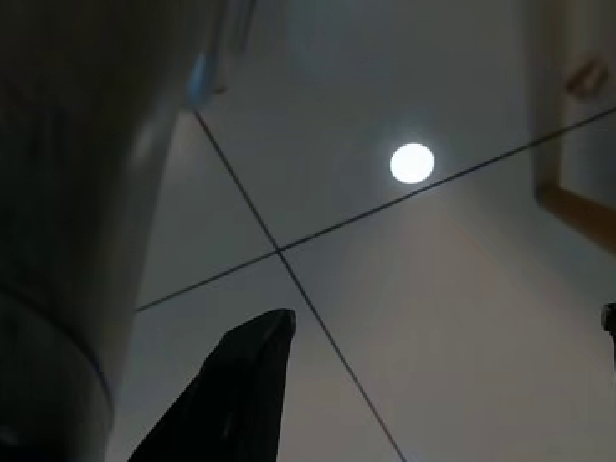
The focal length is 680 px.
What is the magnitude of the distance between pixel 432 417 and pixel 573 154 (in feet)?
1.216

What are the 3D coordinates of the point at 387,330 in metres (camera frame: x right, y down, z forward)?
(0.092, 0.114, 0.771)

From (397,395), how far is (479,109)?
0.364 m

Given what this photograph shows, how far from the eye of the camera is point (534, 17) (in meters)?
0.593

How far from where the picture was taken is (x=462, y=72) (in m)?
0.625

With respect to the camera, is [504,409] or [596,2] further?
[504,409]

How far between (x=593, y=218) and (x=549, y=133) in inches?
5.03

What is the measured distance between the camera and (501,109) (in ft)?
2.078

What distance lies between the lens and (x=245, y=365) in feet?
0.291

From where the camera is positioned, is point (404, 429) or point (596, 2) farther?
point (404, 429)

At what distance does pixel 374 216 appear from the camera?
70.2cm

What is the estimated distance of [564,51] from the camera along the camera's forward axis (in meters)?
0.604

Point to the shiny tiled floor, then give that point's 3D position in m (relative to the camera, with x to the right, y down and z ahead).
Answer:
[427,56], at (0.110, -0.160, 0.613)

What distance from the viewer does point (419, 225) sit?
0.713 metres

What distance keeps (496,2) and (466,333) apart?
14.86 inches

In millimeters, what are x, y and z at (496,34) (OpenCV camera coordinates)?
(172, -180, 604)

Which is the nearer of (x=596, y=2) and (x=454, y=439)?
(x=596, y=2)

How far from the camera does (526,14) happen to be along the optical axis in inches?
23.34
